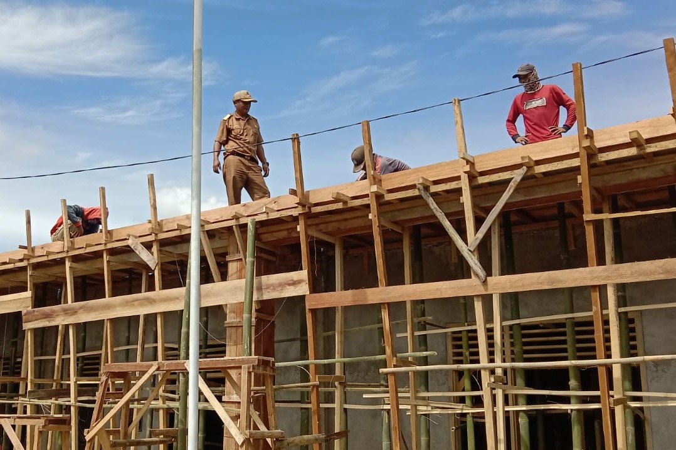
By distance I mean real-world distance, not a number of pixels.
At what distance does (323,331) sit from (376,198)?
3345 millimetres

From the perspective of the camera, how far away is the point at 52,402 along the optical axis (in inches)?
469

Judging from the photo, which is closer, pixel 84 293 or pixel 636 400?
pixel 636 400

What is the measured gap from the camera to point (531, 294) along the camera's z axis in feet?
33.9

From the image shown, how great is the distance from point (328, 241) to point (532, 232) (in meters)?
2.84

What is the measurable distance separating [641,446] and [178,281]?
26.4 feet

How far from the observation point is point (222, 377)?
531 inches

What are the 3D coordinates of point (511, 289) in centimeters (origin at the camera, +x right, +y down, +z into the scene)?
(186, 70, 820)

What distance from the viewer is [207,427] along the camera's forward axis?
15727 mm

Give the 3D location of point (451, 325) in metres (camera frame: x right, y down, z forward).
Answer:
(1.61, 1.43, 10.82)

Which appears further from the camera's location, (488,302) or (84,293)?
(84,293)

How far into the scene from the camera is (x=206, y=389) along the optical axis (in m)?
7.81

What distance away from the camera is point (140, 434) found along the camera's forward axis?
1322 cm

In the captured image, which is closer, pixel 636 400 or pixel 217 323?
pixel 636 400

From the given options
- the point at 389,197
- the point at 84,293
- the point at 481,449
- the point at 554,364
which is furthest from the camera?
the point at 84,293

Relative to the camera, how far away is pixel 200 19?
333 inches

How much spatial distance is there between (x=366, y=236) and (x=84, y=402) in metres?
6.94

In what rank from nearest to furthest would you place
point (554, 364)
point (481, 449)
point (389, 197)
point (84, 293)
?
1. point (554, 364)
2. point (389, 197)
3. point (481, 449)
4. point (84, 293)

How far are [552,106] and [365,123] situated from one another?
2.28 metres

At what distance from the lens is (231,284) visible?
10.4 meters

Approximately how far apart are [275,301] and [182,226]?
7.45 ft

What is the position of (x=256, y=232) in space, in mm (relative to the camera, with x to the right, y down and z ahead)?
(-1128, 99, 10523)

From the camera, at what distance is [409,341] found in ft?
31.8
